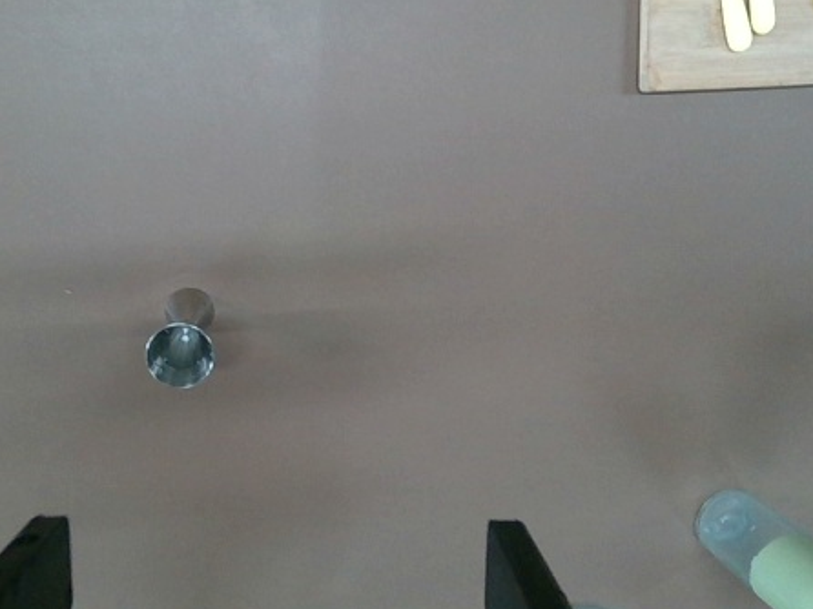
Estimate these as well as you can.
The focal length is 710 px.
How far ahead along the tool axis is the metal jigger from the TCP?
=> The metal jigger: 0.386 m.
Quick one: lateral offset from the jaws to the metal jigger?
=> From here, 0.104 m left.
